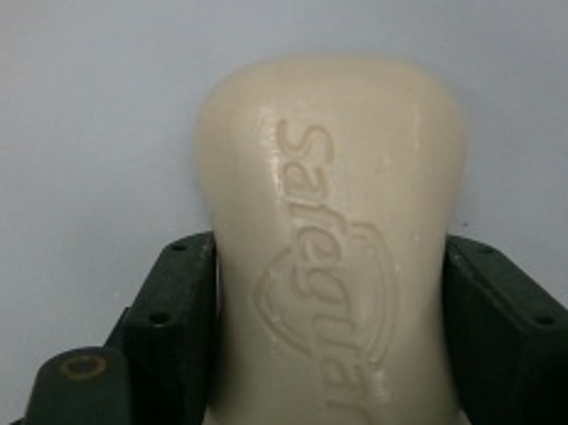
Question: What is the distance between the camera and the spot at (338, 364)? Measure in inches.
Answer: about 2.8 in

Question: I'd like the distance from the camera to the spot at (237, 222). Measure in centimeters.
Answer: about 8.1 cm

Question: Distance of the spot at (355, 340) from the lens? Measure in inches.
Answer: about 2.9 in

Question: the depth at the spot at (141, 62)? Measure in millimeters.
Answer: about 121 mm

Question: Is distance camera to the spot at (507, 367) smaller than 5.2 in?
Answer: yep

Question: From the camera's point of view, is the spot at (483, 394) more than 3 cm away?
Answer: yep

